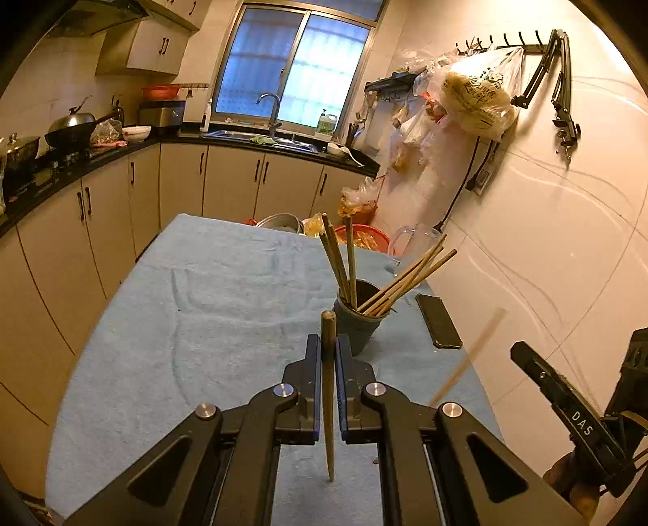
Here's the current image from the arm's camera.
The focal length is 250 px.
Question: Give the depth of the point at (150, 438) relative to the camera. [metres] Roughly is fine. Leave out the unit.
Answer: 0.19

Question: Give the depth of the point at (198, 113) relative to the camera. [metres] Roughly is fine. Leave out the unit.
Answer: 1.47

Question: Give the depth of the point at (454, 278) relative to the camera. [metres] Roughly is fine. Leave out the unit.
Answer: 0.70

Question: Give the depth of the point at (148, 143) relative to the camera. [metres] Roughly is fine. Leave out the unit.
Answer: 1.01

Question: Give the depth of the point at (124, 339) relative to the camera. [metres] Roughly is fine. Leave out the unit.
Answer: 0.27

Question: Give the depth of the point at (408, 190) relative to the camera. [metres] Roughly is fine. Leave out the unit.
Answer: 1.05

